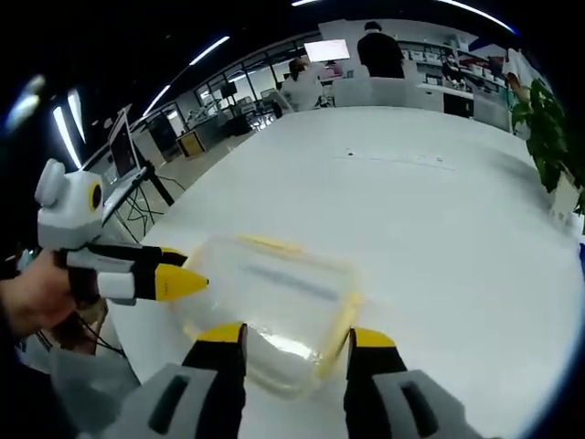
I want to know how far pixel column 162, row 171 is from the camera. Use inches.
Answer: 163
What's the distance to pixel column 190, row 99 from the camera position, in inches?
Answer: 157
Looking at this photo, what's the depth of pixel column 315, row 153, in inches?
Answer: 18
What's the z-distance of pixel column 166, row 359 from the camera, in inches?
Answer: 7
Say the depth of pixel column 406, row 262. Use inches.
Answer: 8
From the camera, how far is pixel column 409, row 125, in inches?
Answer: 19
